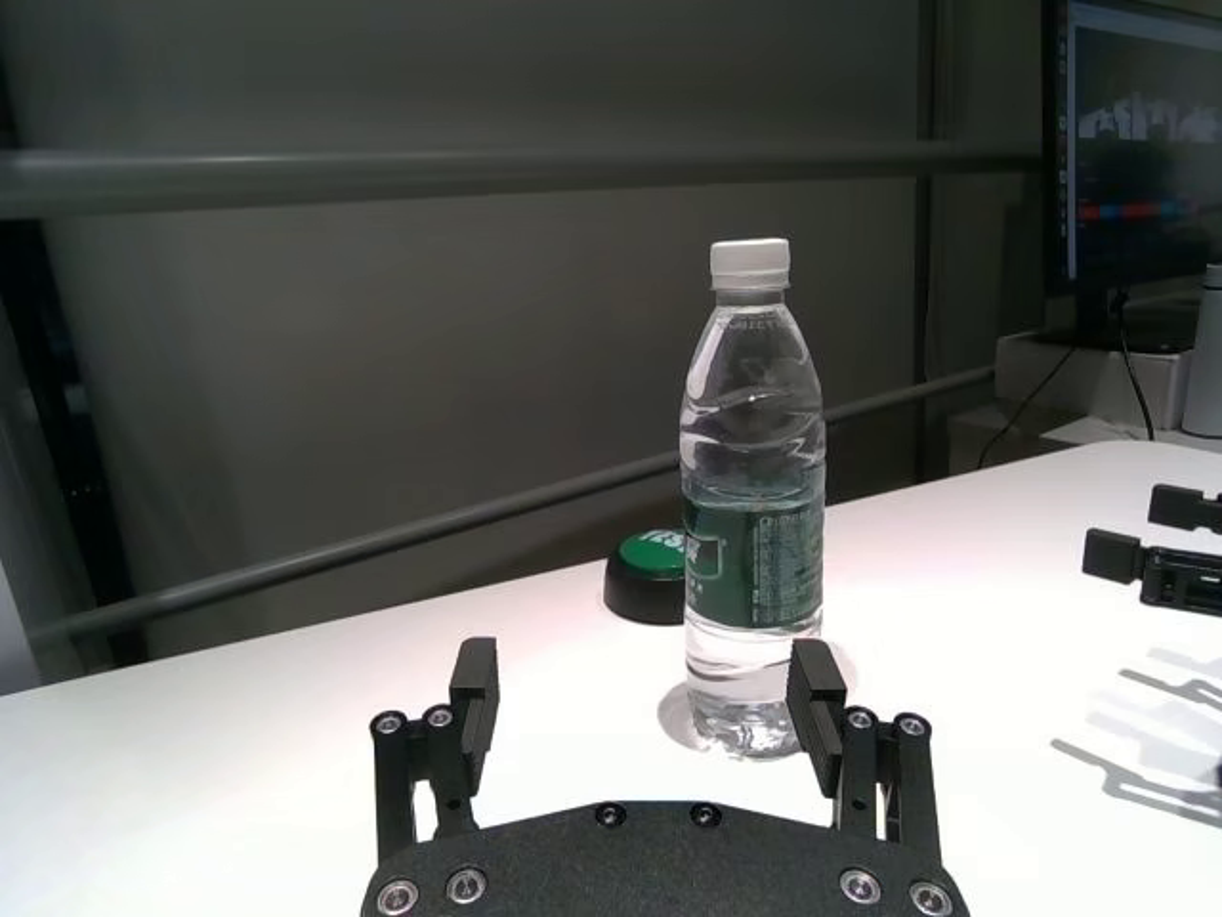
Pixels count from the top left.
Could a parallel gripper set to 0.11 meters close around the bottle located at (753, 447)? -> Yes
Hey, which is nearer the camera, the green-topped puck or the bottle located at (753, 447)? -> Going with the bottle.
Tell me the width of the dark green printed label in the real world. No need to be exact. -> I'd put it at 0.06 meters.
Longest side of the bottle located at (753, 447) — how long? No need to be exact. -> I'd put the bottle located at (753, 447) at 0.22 meters.
